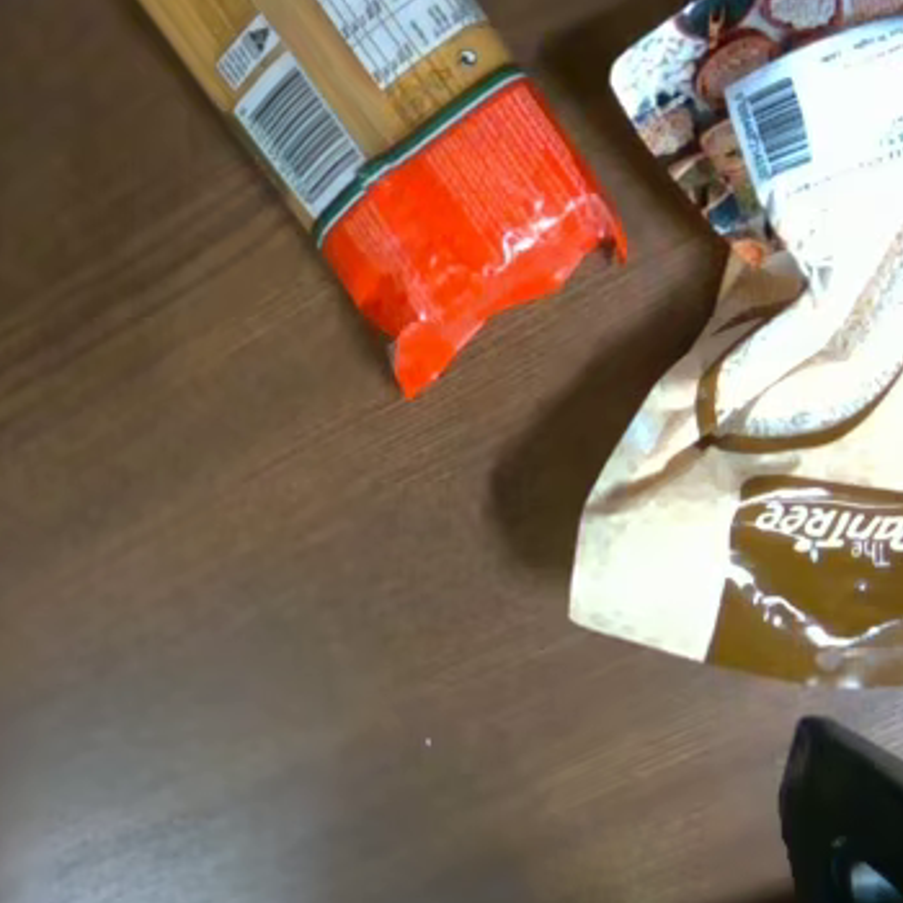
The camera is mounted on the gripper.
**What move in the plane at right angles to the fingers makes the tool tip face the packet at (370, 91) head-on?**
0.2 centimetres left and 6.6 centimetres up, roughly.

**Determine if the end effector, advanced 10 centimetres along its pointing direction, would still be short of the packet at (370, 91). Reply YES or NO.**
YES

